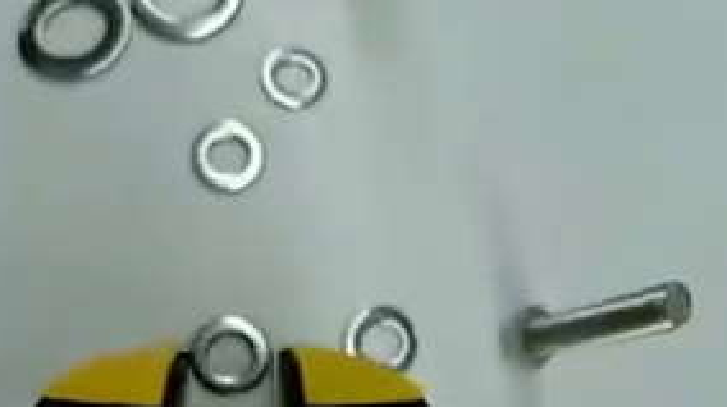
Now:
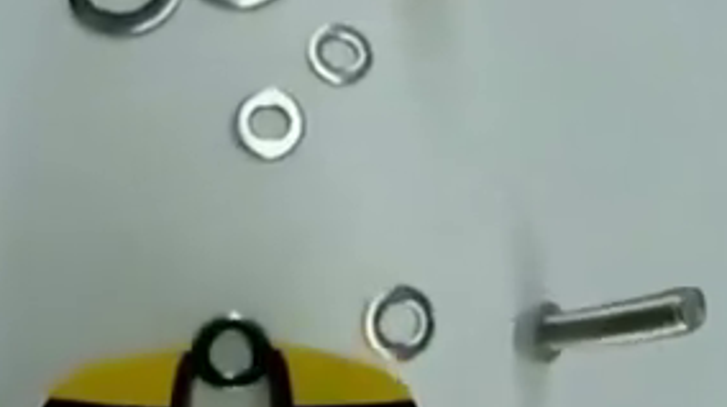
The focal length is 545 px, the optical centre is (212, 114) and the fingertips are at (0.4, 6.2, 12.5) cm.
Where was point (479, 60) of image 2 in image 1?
[438, 66]
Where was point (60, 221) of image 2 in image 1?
[31, 269]
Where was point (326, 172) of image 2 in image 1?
[292, 199]
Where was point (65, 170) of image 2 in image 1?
[31, 218]
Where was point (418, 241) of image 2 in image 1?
[395, 257]
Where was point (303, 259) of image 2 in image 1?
[277, 287]
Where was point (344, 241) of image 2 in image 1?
[318, 263]
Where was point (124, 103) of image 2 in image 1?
[83, 144]
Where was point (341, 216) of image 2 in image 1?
[312, 240]
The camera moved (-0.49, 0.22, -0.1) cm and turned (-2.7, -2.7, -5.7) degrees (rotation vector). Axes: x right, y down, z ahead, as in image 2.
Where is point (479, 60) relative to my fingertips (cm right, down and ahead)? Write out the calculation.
In image 1: (438, 66)
Lens distortion: too large to triangulate
Estimated depth ≈ 15.6 cm
Right of the camera ≈ 8.4 cm
Down from the camera ≈ -1.7 cm
From the fingertips = (right, down, depth) - fingertips = (8.4, -1.7, 15.6) - (0.4, 6.2, 12.5) = (8.0, -7.9, 3.1) cm
If I closed now, would that point be between the fingertips? no
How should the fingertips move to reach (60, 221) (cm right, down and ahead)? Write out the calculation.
In image 1: (31, 269)
Lens distortion: too large to triangulate
Estimated depth ≈ 13.8 cm
Right of the camera ≈ -4.0 cm
Down from the camera ≈ 2.8 cm
From the fingertips = (right, down, depth) - fingertips = (-4.0, 2.8, 13.8) - (0.4, 6.2, 12.5) = (-4.4, -3.4, 1.3) cm
If I closed now, would that point be between the fingertips? no
